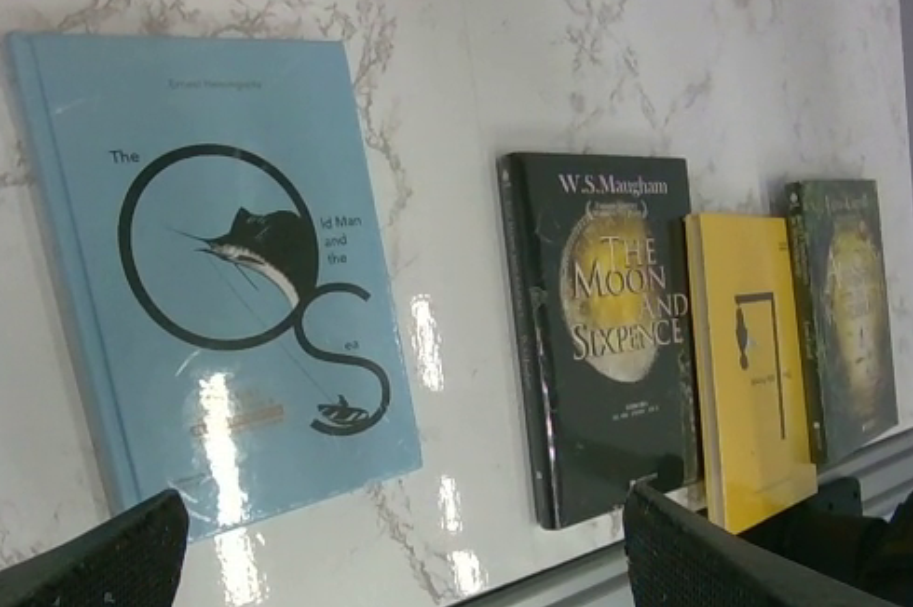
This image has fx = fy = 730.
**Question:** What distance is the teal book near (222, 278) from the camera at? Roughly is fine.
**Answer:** around 13 inches

